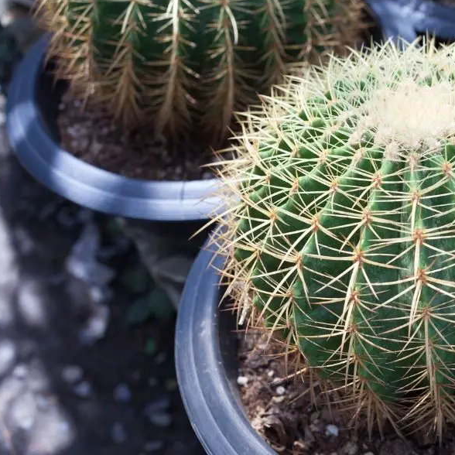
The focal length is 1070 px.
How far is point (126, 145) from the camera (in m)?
0.940
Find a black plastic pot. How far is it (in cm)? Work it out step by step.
Position in the image: (77, 172)
Endpoints: (8, 99), (203, 218)
Size in the image = √((203 − 8)² + (218 − 99)²) = 228 px
Actual size ≈ 19.0 cm
Depth = focal length × actual size ÷ size in the image = 1070 × 19.0 ÷ 228 = 89.2 cm
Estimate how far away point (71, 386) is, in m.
0.972
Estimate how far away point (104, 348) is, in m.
1.000
